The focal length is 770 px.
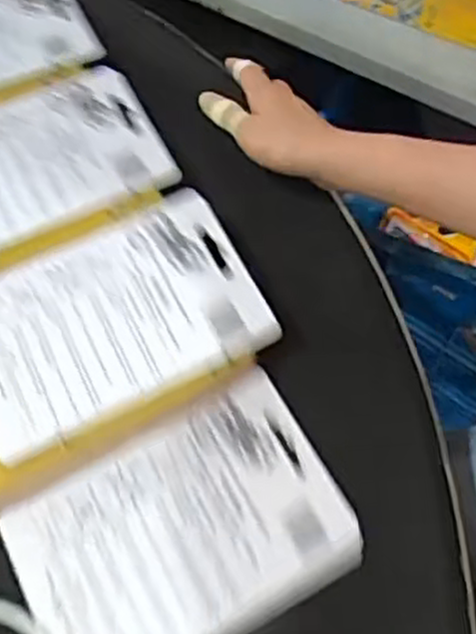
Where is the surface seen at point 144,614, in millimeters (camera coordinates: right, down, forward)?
(-46, 148, 424)

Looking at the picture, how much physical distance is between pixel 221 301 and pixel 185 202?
0.075 m

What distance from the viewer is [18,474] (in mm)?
432

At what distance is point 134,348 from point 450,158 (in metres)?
0.220

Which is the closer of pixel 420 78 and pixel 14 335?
pixel 14 335

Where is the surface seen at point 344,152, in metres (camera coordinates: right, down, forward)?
(0.069, -0.106, 0.485)

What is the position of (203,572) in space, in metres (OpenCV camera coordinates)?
(-0.017, 0.132, 0.433)

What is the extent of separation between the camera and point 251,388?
47.0cm

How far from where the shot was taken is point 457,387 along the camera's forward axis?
1.179 meters

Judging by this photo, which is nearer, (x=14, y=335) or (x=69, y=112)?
(x=14, y=335)

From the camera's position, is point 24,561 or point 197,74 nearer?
point 24,561

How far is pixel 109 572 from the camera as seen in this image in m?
0.432

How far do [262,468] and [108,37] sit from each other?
346mm

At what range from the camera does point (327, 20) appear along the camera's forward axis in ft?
2.052

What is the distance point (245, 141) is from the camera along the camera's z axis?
0.521m

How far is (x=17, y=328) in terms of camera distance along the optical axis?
18.20 inches

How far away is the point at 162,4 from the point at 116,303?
1.141 ft

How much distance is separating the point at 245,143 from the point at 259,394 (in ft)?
0.565

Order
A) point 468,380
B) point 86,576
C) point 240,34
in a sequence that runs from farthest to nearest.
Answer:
point 468,380 > point 240,34 > point 86,576

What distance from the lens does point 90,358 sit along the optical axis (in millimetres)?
453

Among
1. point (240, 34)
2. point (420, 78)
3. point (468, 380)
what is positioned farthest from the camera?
point (468, 380)

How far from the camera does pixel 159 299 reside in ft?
1.542

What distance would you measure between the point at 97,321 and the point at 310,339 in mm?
128
